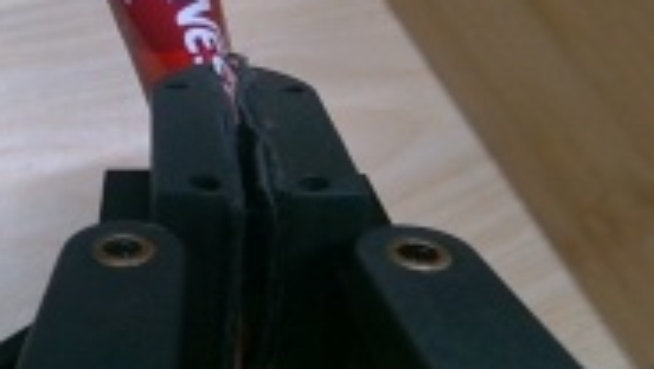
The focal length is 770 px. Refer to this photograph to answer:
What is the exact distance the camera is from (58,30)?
0.182m

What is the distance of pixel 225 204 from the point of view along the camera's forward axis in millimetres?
81

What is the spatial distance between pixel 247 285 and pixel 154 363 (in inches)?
1.09

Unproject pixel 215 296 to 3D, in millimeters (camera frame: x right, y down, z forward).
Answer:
(-12, 12, 83)

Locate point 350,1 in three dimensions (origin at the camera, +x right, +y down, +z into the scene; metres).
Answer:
(0.006, -0.051, 0.216)

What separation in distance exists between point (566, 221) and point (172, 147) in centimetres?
12.3

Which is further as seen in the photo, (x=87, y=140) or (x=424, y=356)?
(x=87, y=140)

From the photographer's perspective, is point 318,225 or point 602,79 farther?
point 602,79

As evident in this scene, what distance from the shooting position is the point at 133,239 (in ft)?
0.244

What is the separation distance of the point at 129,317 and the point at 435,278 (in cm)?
2.8

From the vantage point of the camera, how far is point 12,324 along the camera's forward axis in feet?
0.480

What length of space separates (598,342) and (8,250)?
12.8 centimetres

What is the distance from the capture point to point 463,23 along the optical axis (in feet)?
0.641

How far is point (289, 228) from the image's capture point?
8.1 centimetres

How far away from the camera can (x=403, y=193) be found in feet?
0.624

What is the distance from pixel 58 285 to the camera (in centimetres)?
6.6

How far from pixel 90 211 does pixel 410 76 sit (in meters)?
0.092

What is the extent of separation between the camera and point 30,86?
0.563 ft

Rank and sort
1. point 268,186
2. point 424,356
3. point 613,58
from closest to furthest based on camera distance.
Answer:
1. point 424,356
2. point 268,186
3. point 613,58

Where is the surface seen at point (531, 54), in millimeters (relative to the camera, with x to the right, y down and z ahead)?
(44, -29, 181)

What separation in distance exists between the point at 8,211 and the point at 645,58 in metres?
0.129

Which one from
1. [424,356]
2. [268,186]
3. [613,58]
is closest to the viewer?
[424,356]

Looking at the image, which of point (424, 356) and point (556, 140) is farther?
point (556, 140)
